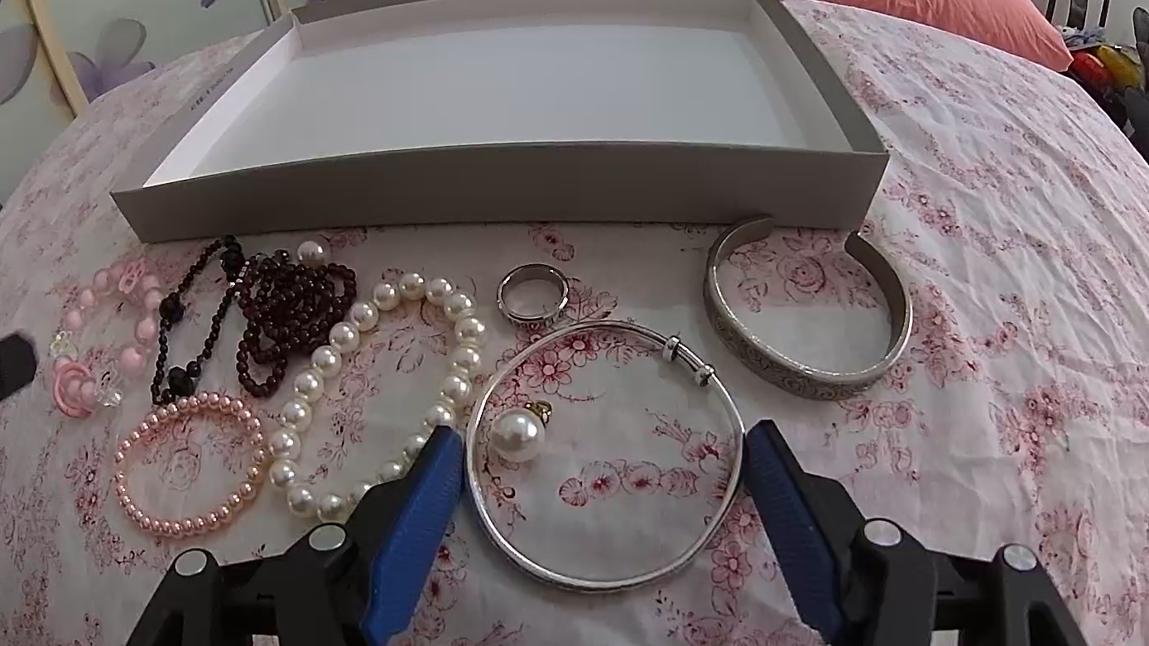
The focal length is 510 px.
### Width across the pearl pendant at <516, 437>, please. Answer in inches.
0.5in

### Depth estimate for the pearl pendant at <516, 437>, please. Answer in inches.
4.6in

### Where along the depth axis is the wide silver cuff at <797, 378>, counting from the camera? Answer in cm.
12.8cm

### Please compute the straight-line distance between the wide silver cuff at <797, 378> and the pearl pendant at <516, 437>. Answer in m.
0.074m

